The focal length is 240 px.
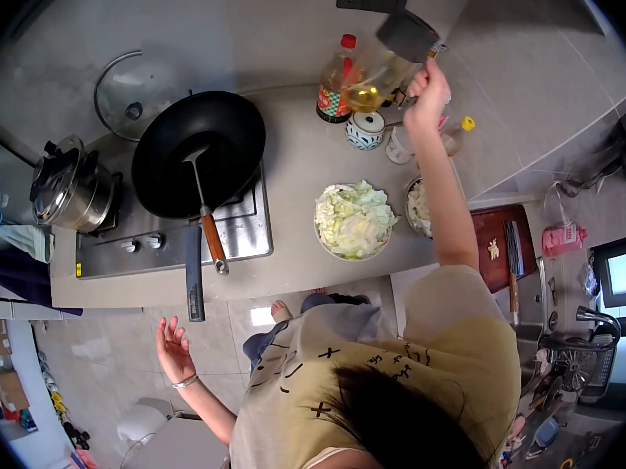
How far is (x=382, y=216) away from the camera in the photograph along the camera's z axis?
1.832 feet

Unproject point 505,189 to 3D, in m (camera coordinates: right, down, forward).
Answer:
(0.712, -0.167, 0.662)

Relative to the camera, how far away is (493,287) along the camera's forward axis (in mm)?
593

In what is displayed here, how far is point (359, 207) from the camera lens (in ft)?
1.712

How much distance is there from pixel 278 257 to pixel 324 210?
0.528 ft

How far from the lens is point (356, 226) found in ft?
1.745

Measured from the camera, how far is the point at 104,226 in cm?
53.7

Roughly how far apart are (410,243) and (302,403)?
56.7 centimetres

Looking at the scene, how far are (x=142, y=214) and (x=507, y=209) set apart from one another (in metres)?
1.282

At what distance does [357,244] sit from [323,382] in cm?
37.3

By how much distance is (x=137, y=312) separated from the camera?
1.284 meters

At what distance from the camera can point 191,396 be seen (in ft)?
1.061

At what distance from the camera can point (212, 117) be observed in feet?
1.711

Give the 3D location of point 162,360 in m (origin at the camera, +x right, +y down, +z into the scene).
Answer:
(-0.271, 0.227, 0.326)

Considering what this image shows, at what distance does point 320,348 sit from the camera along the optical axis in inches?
10.56

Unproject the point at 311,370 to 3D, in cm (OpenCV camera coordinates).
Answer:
(-0.1, 15.4, 24.1)

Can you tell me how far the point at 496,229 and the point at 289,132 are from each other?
0.744 m
